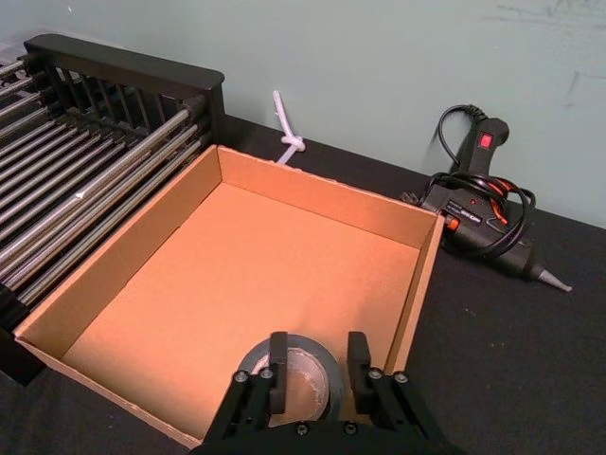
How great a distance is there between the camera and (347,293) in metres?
0.277

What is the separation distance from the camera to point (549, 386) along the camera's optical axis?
23.4cm

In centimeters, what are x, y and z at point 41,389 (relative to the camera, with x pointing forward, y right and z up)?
(22.2, -15.9, -9.4)

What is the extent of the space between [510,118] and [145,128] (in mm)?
347

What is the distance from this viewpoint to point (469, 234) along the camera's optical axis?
0.289m

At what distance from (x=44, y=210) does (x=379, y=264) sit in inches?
11.48

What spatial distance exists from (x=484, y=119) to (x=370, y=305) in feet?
0.629

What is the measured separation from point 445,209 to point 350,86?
0.510ft

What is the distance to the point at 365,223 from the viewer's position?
31.6 centimetres

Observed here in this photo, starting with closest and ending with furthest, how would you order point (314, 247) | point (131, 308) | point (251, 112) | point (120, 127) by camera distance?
point (131, 308)
point (314, 247)
point (120, 127)
point (251, 112)

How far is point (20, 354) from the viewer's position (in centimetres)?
21.2

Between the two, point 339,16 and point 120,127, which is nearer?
point 339,16

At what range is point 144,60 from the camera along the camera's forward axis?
332 millimetres

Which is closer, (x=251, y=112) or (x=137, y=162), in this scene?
(x=137, y=162)

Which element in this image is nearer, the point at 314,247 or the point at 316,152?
the point at 314,247

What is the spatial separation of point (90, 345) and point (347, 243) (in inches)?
7.88

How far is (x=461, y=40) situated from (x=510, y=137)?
0.319 ft

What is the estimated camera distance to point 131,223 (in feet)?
0.873

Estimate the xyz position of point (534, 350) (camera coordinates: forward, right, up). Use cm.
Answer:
(25.1, 15.6, -8.0)

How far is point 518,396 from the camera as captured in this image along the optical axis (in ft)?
0.753

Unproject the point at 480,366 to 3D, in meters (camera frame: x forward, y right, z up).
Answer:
(0.242, 0.115, -0.087)

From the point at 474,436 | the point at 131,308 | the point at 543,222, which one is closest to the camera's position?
the point at 474,436

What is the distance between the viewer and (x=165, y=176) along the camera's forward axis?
29.8 centimetres
